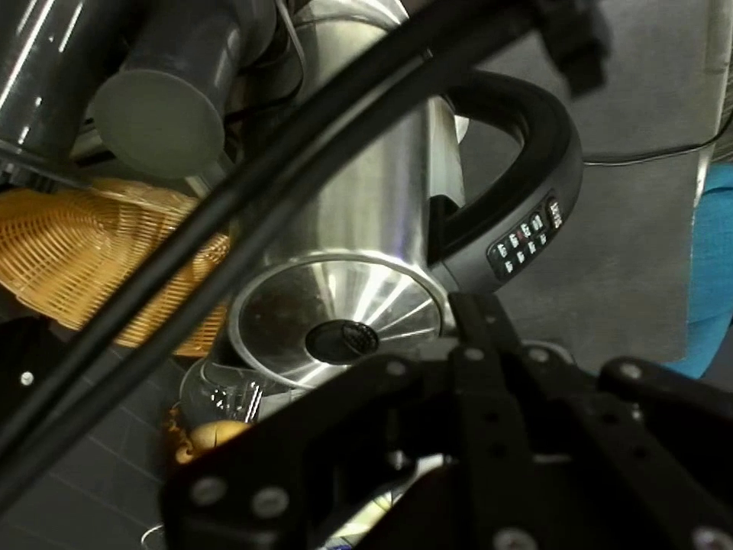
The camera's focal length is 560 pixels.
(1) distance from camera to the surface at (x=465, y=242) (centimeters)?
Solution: 26.9 centimeters.
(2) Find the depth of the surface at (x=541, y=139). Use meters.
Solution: 0.295 meters.
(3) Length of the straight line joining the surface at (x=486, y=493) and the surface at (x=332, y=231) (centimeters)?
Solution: 19.2 centimeters.
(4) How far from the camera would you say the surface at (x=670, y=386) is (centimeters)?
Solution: 11.4 centimeters.
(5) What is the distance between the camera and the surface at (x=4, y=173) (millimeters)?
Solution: 287 millimeters.
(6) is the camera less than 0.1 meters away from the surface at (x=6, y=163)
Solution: No.
